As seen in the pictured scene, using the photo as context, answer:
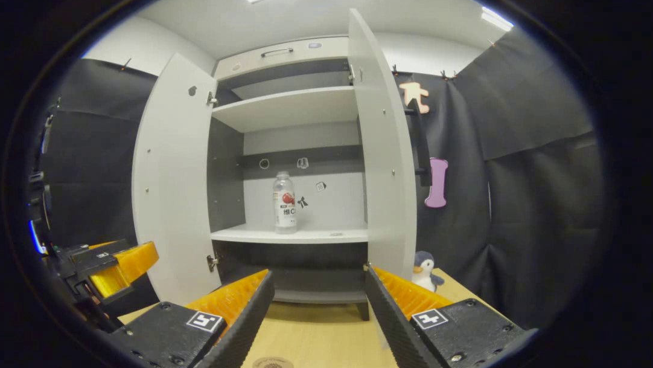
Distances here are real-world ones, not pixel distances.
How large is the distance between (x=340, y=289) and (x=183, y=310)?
668mm

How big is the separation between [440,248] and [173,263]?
1215 millimetres

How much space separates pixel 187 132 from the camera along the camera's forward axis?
422 millimetres

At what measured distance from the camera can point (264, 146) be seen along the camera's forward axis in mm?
796

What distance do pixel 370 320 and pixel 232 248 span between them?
604mm

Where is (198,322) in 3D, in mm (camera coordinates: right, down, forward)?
(-57, 71, 50)

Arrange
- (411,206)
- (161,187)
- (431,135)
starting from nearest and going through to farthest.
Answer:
(411,206), (161,187), (431,135)

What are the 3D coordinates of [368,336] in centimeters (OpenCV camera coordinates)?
(14.4, 53.0, 40.8)

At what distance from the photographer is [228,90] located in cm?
59.8

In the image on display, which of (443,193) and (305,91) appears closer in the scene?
(305,91)

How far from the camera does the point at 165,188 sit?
1.145 ft

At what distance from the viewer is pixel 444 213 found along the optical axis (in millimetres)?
923

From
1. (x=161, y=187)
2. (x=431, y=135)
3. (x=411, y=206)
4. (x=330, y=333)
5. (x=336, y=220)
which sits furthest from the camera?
(x=431, y=135)

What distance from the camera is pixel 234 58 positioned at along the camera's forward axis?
20.31 inches

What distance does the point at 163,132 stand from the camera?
32.7 cm

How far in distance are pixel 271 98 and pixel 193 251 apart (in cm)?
55.3

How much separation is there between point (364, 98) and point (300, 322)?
793mm

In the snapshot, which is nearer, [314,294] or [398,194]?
[398,194]

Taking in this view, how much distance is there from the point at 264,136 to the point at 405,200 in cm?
72.9

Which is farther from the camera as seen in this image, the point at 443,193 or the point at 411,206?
the point at 443,193

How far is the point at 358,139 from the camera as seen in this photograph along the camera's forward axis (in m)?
0.769

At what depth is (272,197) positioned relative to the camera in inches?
31.15

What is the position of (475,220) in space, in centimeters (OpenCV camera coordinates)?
(88.0, 21.8, 86.2)
